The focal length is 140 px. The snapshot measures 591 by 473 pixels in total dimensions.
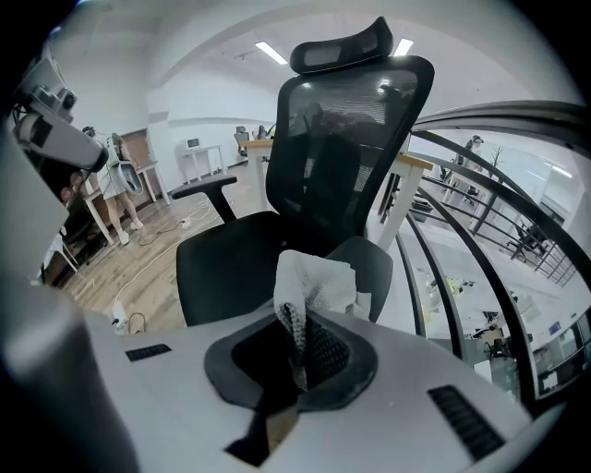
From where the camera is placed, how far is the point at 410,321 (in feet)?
1.677

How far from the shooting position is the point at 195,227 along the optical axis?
1.317 m

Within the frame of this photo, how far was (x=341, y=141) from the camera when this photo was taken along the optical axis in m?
0.301

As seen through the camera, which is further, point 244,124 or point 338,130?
point 244,124

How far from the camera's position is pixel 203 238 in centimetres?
45.4

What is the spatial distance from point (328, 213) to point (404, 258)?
601 millimetres

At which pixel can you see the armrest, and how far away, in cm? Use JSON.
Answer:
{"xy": [387, 267], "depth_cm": 15.6}

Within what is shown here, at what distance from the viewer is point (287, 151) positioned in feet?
1.440

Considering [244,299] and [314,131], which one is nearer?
[244,299]

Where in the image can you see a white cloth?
[313,282]

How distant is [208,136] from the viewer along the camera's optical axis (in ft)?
8.676

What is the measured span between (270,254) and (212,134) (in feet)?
13.497

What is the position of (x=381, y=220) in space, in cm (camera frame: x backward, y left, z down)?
(-119.7, -80.8, -16.9)

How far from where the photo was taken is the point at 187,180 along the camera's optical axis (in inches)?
101.37

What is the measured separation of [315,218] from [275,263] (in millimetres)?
188

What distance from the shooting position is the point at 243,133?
3278mm

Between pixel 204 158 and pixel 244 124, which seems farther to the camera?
pixel 244 124

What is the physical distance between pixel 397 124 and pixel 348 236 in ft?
0.946

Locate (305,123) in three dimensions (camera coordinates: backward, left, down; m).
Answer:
(-0.360, -0.026, -0.357)
